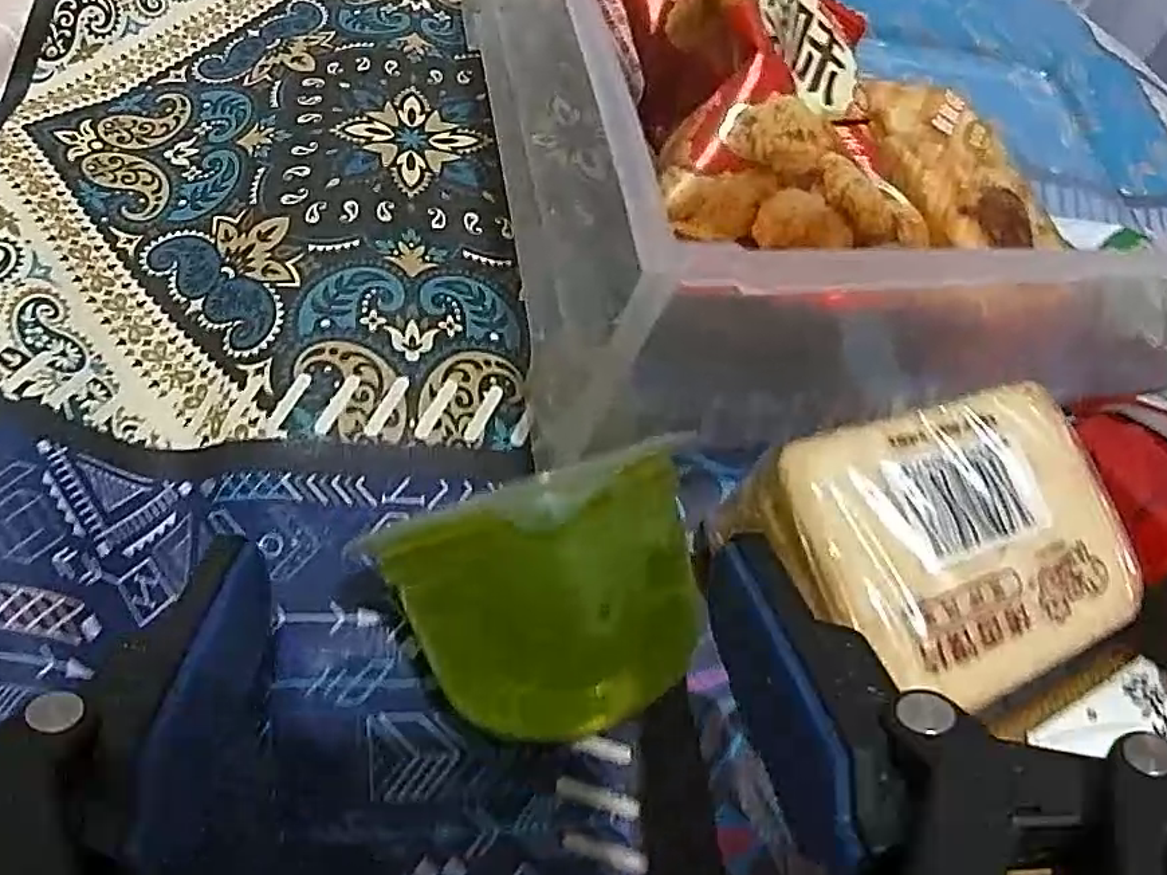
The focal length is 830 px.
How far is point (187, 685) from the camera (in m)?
0.080
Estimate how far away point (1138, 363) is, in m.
0.167
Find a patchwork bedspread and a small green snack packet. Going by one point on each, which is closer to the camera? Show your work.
Patchwork bedspread: at (107, 242), depth ≈ 18.5 cm
Small green snack packet: at (547, 593), depth ≈ 10.9 cm
Depths: 10.9 < 18.5
Closer: small green snack packet
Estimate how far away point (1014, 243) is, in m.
0.175
